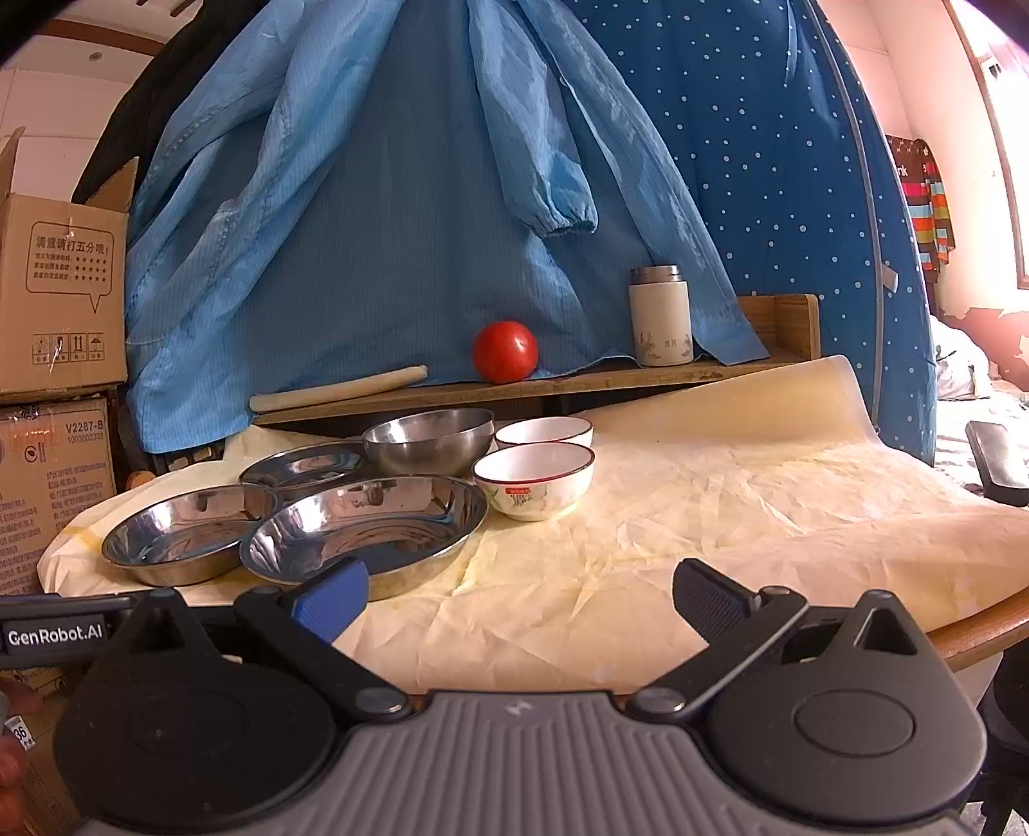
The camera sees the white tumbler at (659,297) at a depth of 48.1 centimeters.
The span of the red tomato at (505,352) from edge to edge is 7.0 centimeters.
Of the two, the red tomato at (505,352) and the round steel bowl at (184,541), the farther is the red tomato.
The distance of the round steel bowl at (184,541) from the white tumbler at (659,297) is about 51.5 centimeters.
